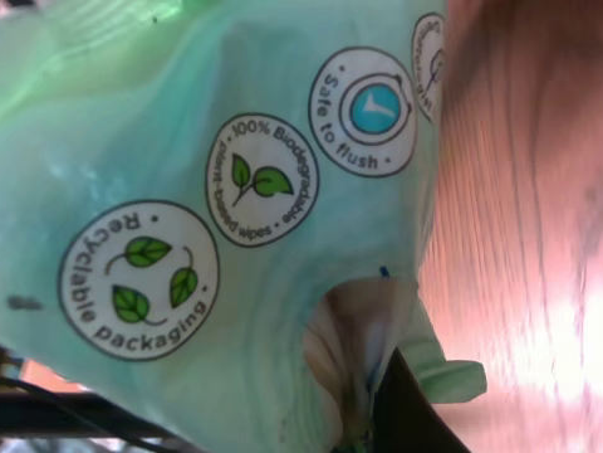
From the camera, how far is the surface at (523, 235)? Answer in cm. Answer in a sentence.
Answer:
The range from the camera to the surface at (523, 235) is 24.4 cm.
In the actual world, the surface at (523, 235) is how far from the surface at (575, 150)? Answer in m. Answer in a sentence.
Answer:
A straight line from the surface at (523, 235) to the surface at (575, 150) would be 0.056 m long.
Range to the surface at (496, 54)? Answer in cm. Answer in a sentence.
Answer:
The depth of the surface at (496, 54) is 28.7 cm.
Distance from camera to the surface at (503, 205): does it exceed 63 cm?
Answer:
no
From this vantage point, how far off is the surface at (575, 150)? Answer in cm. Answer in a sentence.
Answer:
From the viewpoint of this photo, the surface at (575, 150) is 21.9 cm away.
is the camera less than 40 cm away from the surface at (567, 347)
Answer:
yes
